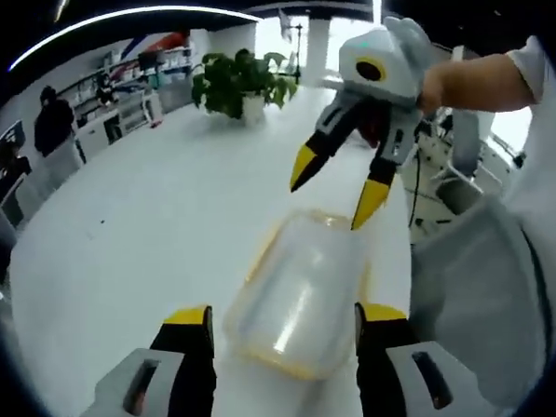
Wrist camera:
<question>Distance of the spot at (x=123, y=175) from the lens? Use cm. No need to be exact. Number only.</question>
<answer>45</answer>
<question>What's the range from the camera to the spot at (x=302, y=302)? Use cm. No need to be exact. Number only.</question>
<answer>22</answer>
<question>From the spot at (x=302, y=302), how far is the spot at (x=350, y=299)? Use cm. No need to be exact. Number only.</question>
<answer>6</answer>
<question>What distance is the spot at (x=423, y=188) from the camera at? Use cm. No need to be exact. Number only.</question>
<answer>161</answer>
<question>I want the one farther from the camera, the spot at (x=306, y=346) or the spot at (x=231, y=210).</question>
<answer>spot at (x=231, y=210)</answer>
